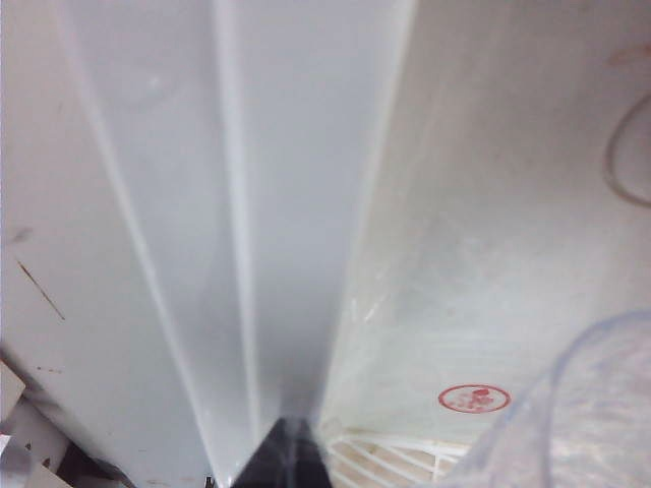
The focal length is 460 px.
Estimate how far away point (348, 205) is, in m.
0.11
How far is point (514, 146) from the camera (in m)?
0.09
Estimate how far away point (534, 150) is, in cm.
9.1
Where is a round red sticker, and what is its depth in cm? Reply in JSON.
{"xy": [469, 399], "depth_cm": 17.4}
